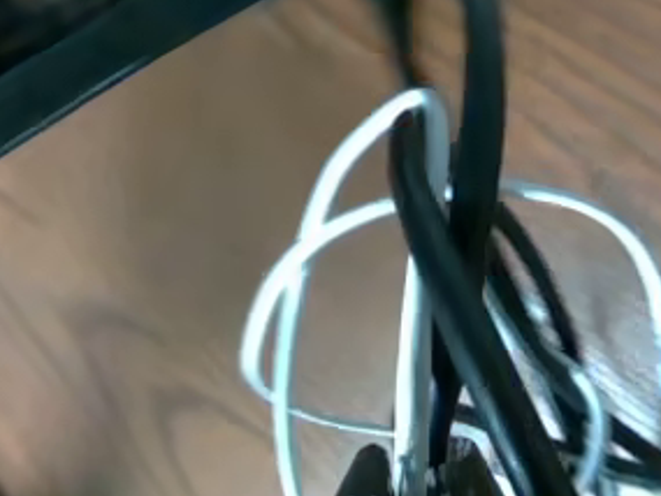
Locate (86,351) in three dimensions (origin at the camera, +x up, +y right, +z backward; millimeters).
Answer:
(-64, -150, -487)

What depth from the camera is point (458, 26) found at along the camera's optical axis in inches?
12.55

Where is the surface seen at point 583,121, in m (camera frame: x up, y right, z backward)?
(0.049, 0.098, -0.283)

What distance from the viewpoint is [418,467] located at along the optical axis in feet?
0.278

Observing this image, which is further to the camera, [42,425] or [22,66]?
[42,425]

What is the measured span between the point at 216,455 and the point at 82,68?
1.092ft

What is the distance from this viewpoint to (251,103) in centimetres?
39.7

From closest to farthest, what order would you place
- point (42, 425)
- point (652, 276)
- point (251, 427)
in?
1. point (652, 276)
2. point (251, 427)
3. point (42, 425)

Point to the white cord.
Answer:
(279, 332)

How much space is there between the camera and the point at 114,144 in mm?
471

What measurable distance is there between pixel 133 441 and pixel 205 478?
63 mm

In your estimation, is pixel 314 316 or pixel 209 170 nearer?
pixel 314 316

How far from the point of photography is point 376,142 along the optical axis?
34.6 centimetres

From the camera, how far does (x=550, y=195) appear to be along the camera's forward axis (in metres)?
0.285

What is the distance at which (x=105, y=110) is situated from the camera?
18.78 inches

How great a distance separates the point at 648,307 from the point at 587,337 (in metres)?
0.026

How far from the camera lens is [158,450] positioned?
442mm

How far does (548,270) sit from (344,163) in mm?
109
